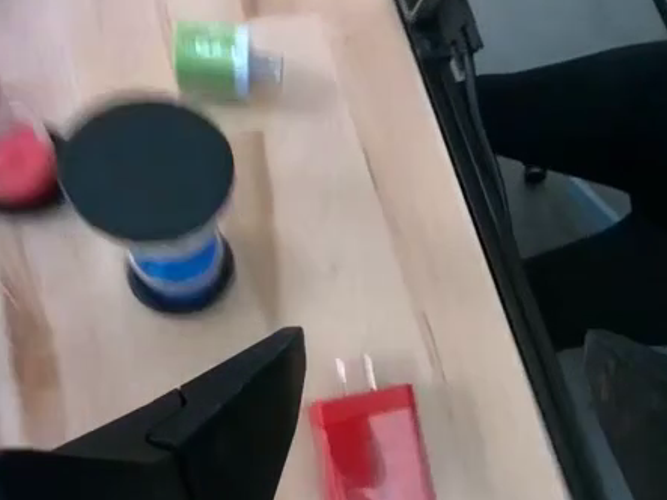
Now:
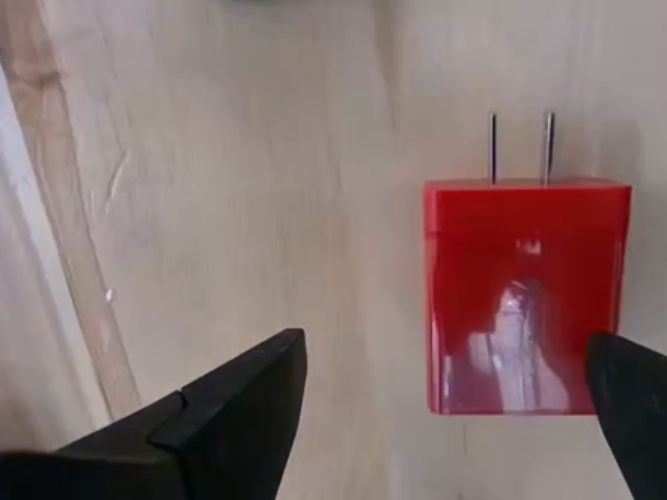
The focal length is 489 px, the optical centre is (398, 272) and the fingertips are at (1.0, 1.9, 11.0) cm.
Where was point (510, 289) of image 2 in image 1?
[368, 449]
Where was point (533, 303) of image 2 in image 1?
[382, 455]
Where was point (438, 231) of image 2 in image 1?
[325, 425]
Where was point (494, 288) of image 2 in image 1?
[359, 451]
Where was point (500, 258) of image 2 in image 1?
[358, 432]
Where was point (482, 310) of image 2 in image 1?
[355, 465]
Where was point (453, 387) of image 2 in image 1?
out of view
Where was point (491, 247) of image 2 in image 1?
[352, 428]
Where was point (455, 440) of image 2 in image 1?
out of view
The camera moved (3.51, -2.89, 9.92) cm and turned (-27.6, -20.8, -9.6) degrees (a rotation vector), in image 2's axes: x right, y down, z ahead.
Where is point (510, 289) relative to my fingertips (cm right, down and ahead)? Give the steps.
Match in image 1: (368, 449)
Lens distortion: small
Corrected for the turn = (368, 449) rotated by (27.6, 20.8, 9.6) degrees = (540, 214)
Shift in y = 214 - 289 = -75 px
Pixels from centre = 214 - 272 = -58 px
Depth = (focal length × move down - pixels from centre × move ahead) / shift = (489 × (-2.89) - (-58) × 9.92) / (-75) = (-1413.21 - (-575.36)) / (-75) = -837.85 / (-75) = 11.2 cm
Right of the camera = (x - centre x) × depth / focal length = (510 - 398) × 11.2 / 489 = 2.6 cm
Down from the camera = (y - centre y) × depth / focal length = (289 - 272) × 11.2 / 489 = 0.4 cm
From the fingertips = (right, down, depth) - fingertips = (2.6, 0.4, 11.2) - (1.0, 1.9, 11.0) = (1.6, -1.5, 0.2) cm
Would the fingertips close on that exact spot? maybe
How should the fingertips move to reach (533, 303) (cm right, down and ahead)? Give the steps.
Match in image 1: (382, 455)
Lens distortion: small
Corrected for the turn = (382, 455) rotated by (27.6, 20.8, 9.6) degrees = (553, 223)
Shift in y = 223 - 303 = -80 px
Pixels from centre = 223 - 272 = -49 px
Depth = (focal length × move down - pixels from centre × move ahead) / shift = (489 × (-2.89) - (-49) × 9.92) / (-80) = (-1413.21 - (-486.08)) / (-80) = -927.13 / (-80) = 11.6 cm
Right of the camera = (x - centre x) × depth / focal length = (533 - 398) × 11.6 / 489 = 3.2 cm
Down from the camera = (y - centre y) × depth / focal length = (303 - 272) × 11.6 / 489 = 0.7 cm
From the fingertips = (right, down, depth) - fingertips = (3.2, 0.7, 11.6) - (1.0, 1.9, 11.0) = (2.2, -1.2, 0.6) cm
Would the fingertips close on that exact spot? maybe
